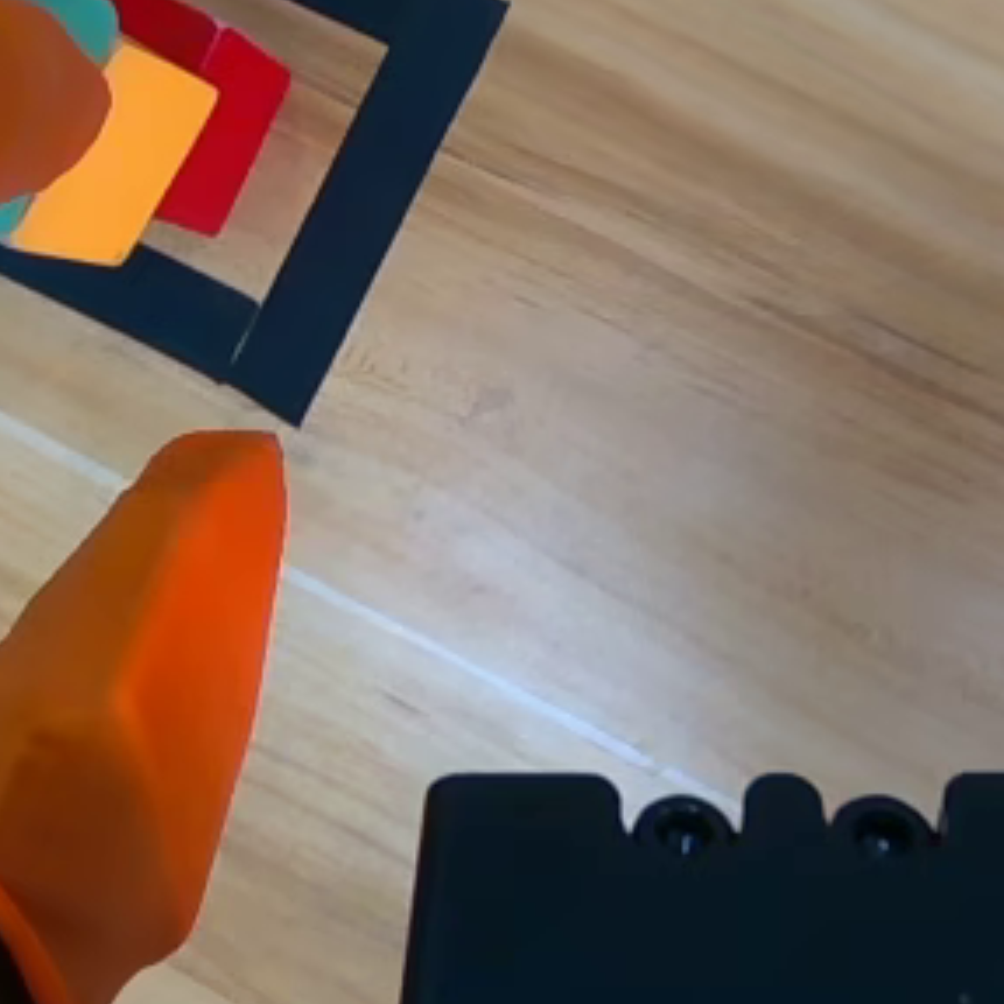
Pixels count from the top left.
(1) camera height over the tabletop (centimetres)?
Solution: It's 28.9 centimeters up.
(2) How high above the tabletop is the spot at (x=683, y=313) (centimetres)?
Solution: Its height is 0.0 centimeters.
